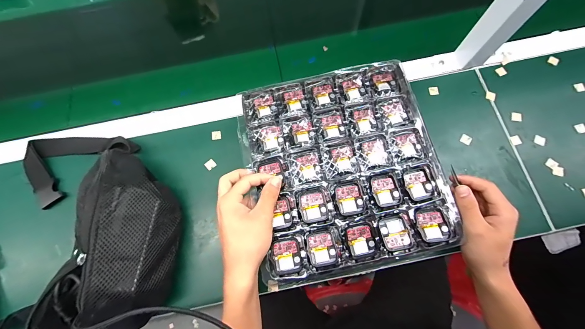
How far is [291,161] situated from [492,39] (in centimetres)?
37.4

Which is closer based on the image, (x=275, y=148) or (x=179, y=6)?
(x=275, y=148)

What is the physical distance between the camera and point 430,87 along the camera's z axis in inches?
18.64

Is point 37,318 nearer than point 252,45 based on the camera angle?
Yes

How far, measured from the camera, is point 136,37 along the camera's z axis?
1.140 meters

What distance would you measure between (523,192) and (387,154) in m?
0.247

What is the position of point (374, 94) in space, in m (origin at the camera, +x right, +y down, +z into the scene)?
(0.126, -0.108, 0.399)

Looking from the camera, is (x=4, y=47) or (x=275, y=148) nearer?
(x=275, y=148)

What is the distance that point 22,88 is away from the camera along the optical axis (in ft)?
5.831

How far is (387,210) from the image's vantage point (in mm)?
350

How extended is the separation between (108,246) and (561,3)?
111.4cm

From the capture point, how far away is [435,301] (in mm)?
564

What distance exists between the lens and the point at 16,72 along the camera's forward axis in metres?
1.725

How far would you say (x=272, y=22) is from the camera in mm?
1017

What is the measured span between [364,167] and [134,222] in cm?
32.3

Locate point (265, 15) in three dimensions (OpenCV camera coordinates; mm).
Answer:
(-106, -579, 1008)

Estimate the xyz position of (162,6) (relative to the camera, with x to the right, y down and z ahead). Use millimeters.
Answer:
(-499, -610, 1000)

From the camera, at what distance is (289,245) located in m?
0.339

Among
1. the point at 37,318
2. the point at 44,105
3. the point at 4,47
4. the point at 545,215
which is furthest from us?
the point at 4,47

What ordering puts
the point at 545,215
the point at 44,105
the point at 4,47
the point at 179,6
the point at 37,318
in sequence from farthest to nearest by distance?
the point at 4,47, the point at 179,6, the point at 44,105, the point at 545,215, the point at 37,318

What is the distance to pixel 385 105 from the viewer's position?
39.5 centimetres

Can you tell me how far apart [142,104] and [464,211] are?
1.838ft

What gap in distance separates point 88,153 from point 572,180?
80.9cm
